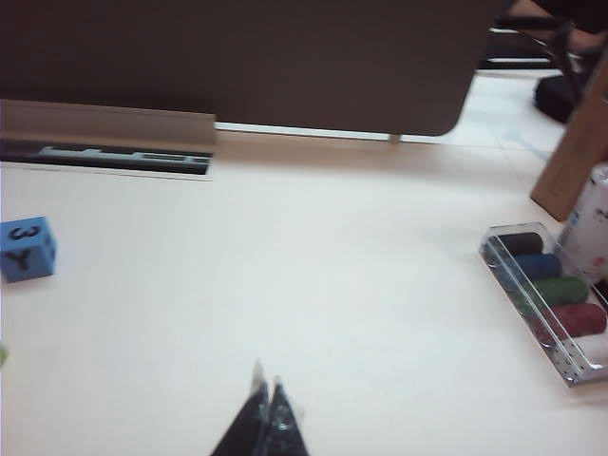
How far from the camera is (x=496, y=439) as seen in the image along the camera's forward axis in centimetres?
40.3

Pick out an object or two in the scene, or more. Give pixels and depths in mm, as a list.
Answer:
- blue cube [28, 250]: 482 mm

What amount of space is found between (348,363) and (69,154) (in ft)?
1.84

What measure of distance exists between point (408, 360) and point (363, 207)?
25.8 cm

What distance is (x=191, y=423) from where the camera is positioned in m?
0.40

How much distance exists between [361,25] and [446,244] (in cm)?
34.2

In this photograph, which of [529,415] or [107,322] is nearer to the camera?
[529,415]

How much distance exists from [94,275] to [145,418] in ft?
0.66

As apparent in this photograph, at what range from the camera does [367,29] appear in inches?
25.26

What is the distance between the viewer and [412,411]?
41.8 cm

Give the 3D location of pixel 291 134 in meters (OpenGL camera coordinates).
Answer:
(-0.034, 0.171, -0.799)

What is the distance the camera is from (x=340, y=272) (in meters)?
0.55

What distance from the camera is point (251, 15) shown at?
63.1 centimetres

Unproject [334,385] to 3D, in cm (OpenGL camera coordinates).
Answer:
(2.5, -15.9, -43.3)

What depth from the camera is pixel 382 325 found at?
492 millimetres

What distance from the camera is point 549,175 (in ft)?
2.16

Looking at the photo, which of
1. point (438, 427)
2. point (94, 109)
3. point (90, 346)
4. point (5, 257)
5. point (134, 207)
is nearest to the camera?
point (438, 427)

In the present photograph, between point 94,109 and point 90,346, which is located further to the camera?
point 94,109
